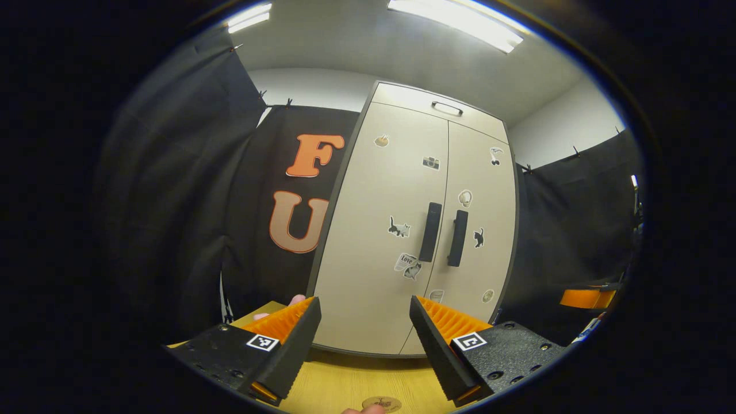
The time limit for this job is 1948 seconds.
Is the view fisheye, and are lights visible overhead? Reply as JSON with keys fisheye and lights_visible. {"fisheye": true, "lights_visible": true}
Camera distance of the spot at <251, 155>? 0.83 m.
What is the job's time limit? The time limit is 1948 seconds.
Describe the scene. A pale two-door cabinet with dark handles and assorted stickers stands on a light wooden surface, in front of a gripper with orange-lined jaws. Black cloth hangs around the area, with large orange letters on the left side. Bright ceiling lights shine from above.
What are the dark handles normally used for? They are used to pull the cabinet doors open and push them closed.
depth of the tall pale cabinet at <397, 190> 0.41 m.
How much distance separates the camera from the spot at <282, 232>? 0.83 m.
